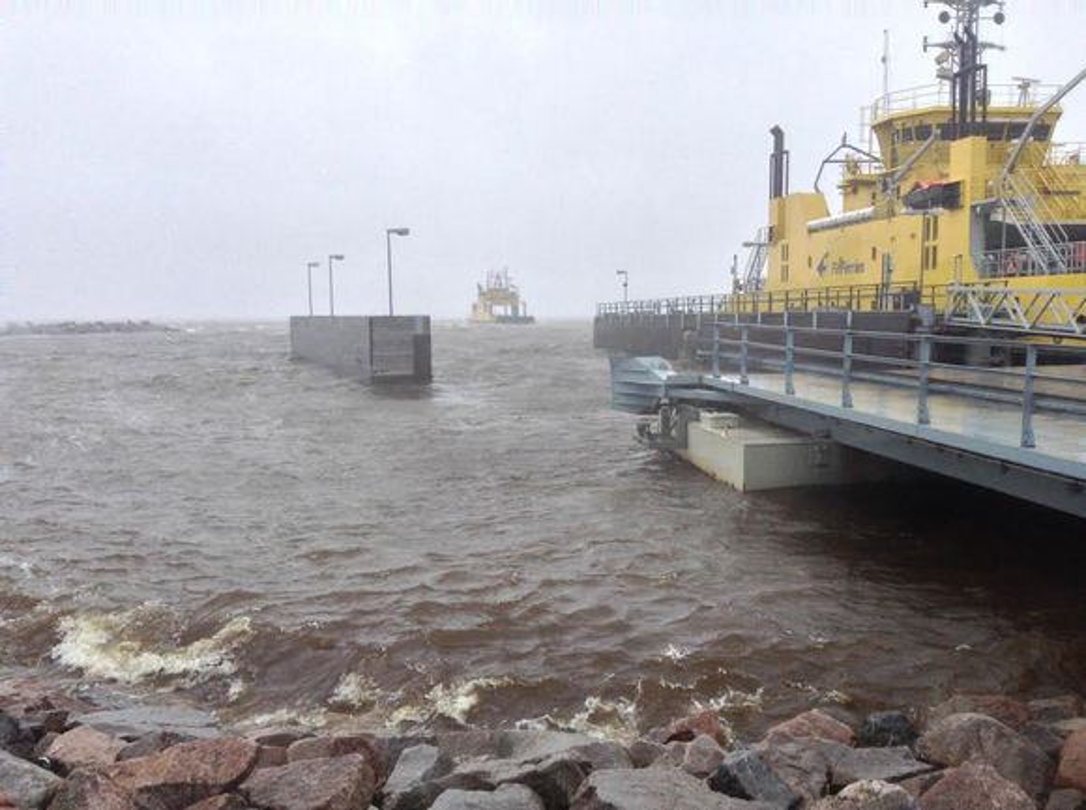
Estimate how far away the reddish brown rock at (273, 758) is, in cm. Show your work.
Opposite edges: (257, 757), (287, 755)
Real size ≈ 16.6 cm
Apparent size = √((287 - 257)² + (757 - 755)²) = 30 px
Focal length ≈ 880 px
Distance from the camera = focal length × real size / apparent size = 880 × 16.6 / 30 = 486.9 cm
